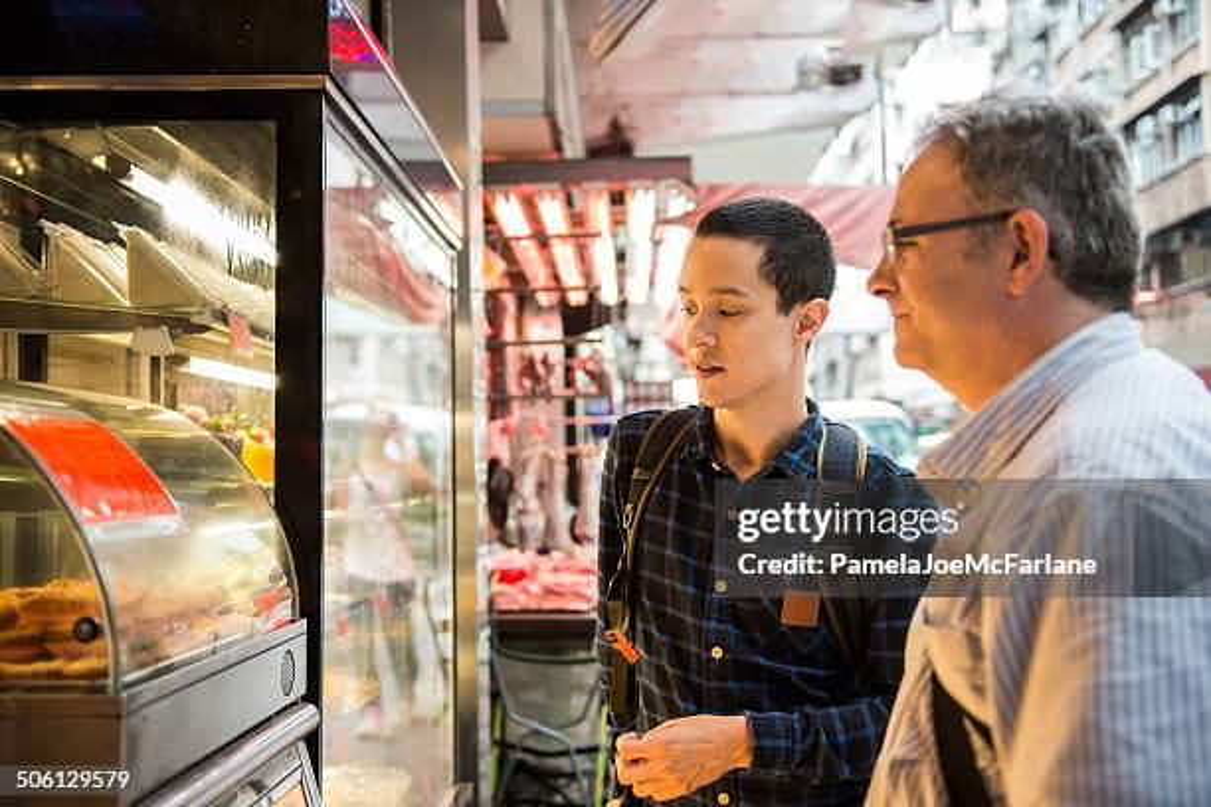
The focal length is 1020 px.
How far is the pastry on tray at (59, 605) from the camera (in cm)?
122.3
